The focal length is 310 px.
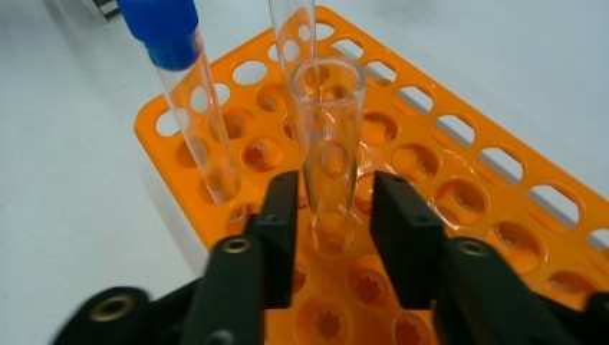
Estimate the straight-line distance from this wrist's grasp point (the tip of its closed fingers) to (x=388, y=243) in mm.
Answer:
35

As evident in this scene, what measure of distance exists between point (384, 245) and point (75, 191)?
195mm

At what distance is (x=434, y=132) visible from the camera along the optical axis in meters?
0.131

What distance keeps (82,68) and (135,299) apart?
25.7 centimetres

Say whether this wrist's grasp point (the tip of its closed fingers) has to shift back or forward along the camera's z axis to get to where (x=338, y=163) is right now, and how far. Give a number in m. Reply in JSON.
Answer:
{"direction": "back", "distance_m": 0.044}

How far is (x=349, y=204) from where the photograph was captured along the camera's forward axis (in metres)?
0.088

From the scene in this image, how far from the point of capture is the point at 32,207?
189 mm

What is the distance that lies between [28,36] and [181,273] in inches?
10.51

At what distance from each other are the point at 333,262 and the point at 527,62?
0.651 feet

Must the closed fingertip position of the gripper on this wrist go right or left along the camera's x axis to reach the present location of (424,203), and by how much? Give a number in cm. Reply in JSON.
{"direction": "right", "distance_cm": 2.1}

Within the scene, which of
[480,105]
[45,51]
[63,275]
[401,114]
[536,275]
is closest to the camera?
[536,275]

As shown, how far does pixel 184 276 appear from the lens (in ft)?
0.528

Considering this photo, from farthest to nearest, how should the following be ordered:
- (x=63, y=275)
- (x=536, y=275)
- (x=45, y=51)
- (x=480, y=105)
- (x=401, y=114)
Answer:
1. (x=45, y=51)
2. (x=480, y=105)
3. (x=63, y=275)
4. (x=401, y=114)
5. (x=536, y=275)

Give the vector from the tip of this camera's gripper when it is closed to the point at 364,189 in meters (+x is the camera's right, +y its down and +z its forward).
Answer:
(0.015, -0.002, 0.010)

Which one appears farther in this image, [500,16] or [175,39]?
[500,16]

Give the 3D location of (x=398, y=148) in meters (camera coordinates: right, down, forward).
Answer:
(0.039, -0.010, 0.129)

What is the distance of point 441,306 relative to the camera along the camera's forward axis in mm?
68

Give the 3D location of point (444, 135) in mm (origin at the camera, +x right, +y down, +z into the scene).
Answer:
(59, -16, 130)

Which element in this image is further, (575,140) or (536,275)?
(575,140)

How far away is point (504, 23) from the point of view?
22.4 centimetres

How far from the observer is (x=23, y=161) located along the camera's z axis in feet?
0.676

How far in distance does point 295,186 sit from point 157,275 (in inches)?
4.49

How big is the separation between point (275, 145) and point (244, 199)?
2.8 centimetres

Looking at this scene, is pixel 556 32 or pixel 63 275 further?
pixel 556 32

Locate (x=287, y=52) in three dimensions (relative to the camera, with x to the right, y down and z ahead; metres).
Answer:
(-0.005, -0.041, 0.107)

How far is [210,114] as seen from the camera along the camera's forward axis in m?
0.093

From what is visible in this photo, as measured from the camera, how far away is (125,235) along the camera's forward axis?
17.5 cm
